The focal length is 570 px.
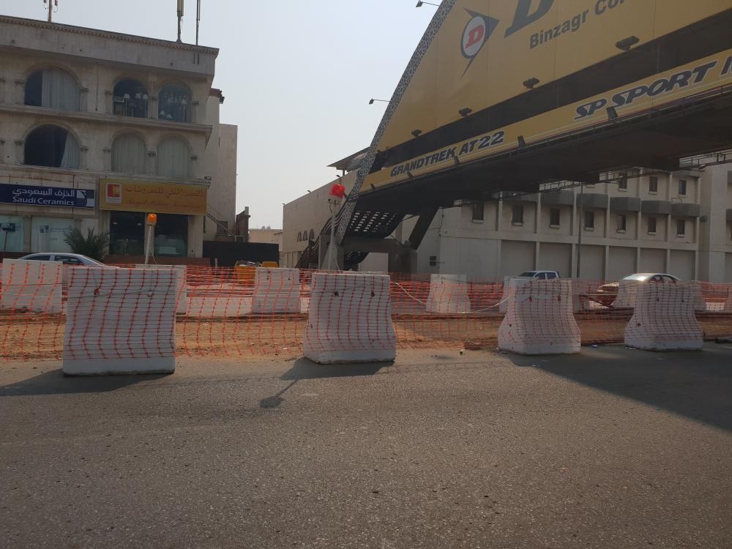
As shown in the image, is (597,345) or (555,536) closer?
(555,536)

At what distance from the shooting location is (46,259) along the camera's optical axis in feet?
63.0

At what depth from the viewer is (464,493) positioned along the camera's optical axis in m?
3.83

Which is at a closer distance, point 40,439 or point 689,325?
point 40,439

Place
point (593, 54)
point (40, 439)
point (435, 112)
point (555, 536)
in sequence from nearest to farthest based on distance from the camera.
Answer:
point (555, 536) < point (40, 439) < point (593, 54) < point (435, 112)

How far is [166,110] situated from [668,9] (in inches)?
1094

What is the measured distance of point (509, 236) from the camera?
138 feet

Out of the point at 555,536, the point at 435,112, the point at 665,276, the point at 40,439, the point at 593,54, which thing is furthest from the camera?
the point at 435,112

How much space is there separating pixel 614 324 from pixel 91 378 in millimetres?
14202

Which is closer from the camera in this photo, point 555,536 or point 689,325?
point 555,536

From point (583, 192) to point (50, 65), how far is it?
37202 mm

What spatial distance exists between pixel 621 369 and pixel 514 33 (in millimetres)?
18447

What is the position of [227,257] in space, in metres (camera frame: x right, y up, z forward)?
(-10.10, 1.25, 41.19)

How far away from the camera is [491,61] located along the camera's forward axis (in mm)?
24312

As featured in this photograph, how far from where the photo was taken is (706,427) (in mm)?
5629

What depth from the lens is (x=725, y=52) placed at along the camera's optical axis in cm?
1404

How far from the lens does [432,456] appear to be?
453cm

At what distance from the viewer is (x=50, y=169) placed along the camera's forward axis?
31.7 metres

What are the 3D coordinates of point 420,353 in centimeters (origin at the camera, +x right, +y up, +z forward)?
(92, -134, 955)

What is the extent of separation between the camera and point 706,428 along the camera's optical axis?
5574mm

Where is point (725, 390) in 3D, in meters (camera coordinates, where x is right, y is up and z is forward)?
(4.68, -1.51, 7.36)

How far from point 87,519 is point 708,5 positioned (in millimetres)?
17805

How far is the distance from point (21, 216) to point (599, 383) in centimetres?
3297
